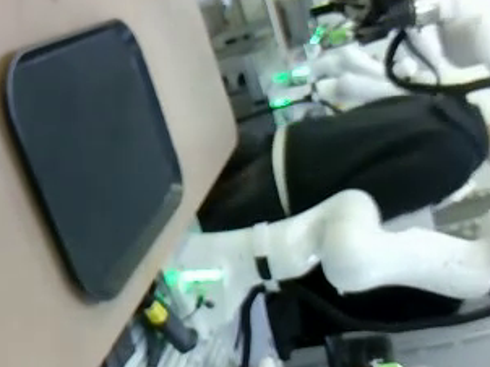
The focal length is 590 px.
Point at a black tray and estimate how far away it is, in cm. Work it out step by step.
Location: (83, 107)
Opposite edges: (59, 40), (135, 268)
Apparent size = √((135 − 59)² + (268 − 40)²) = 240 px
True size ≈ 26.5 cm
Depth = focal length × true size / apparent size = 590 × 26.5 / 240 = 65.1 cm
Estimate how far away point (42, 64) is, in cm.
59.0
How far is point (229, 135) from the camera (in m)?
1.170
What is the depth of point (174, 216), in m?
0.826
